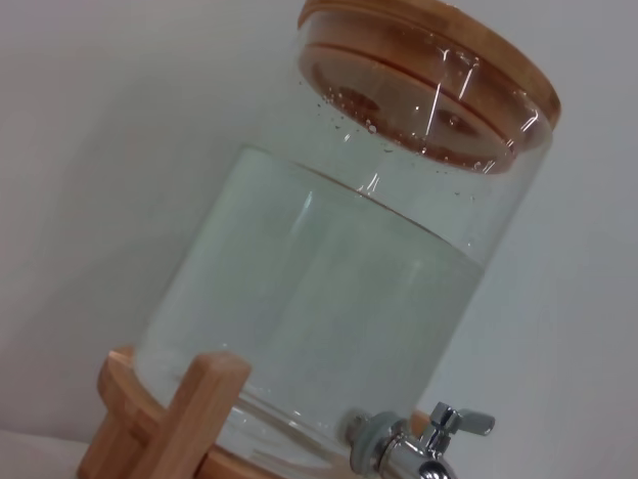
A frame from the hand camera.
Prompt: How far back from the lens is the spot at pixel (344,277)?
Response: About 27.6 centimeters from the camera.

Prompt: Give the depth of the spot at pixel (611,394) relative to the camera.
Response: Maybe 75.4 centimeters.

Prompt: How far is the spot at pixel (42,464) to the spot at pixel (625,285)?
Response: It's about 59.2 centimeters.

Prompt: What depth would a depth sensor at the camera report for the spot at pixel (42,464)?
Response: Roughly 38.2 centimeters.

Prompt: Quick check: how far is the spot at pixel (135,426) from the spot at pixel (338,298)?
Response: I get 10.2 centimeters.

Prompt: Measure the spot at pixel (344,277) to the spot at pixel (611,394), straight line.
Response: roughly 60.9 centimeters

